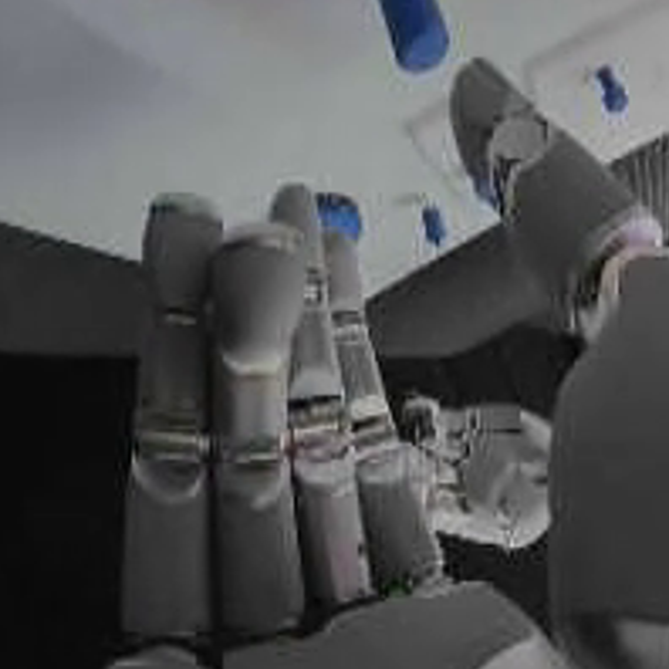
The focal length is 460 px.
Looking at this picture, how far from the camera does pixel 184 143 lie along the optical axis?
0.625ft

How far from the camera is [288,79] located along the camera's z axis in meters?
0.177

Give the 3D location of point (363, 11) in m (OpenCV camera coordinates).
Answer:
(0.007, -0.097, 0.155)

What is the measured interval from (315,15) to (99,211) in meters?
0.128

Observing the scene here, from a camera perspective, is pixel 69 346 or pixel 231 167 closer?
pixel 231 167

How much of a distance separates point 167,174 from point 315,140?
72 millimetres

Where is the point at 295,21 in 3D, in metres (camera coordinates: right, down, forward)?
(-0.018, -0.091, 0.153)

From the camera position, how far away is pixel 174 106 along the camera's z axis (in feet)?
0.563

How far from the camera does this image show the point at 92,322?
30.8cm

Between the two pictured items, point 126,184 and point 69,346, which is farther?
point 69,346

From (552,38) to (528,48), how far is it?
0.042 feet

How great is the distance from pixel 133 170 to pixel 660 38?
272mm

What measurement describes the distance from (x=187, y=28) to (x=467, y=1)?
10.8cm

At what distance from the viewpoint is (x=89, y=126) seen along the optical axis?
166mm

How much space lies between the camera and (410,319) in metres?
0.539

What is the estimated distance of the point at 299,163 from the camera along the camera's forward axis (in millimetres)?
226

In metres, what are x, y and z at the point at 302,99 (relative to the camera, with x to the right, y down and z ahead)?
(-0.016, -0.081, 0.189)

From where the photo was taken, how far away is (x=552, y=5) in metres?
0.162

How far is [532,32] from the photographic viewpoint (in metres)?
0.176

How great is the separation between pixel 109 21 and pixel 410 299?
0.379 metres
